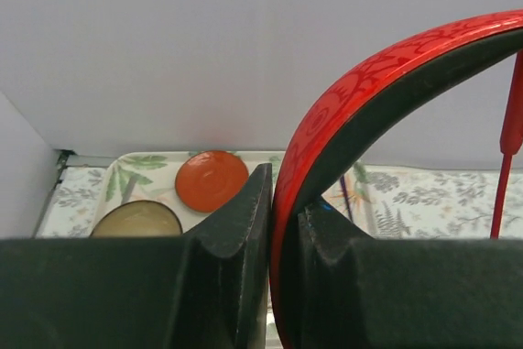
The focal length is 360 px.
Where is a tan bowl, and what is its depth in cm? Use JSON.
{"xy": [137, 218], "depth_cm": 51.7}
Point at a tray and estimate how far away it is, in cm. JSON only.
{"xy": [156, 169], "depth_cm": 62.5}
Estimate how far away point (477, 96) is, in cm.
53.9
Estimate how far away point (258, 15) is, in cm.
43.1
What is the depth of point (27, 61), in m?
0.484
